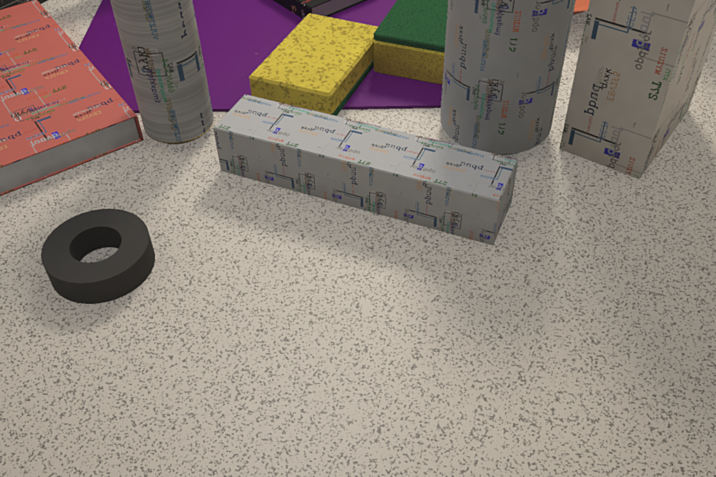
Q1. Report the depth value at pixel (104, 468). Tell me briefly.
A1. Looks like 390 millimetres.

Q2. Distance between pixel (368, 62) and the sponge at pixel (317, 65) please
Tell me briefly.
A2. Somewhere around 51 millimetres.

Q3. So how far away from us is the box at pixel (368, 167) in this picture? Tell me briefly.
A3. Roughly 497 millimetres from the viewpoint.

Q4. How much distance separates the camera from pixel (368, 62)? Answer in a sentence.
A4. I'd estimate 633 millimetres.

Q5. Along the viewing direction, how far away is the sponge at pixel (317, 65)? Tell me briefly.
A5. 604 millimetres or so.

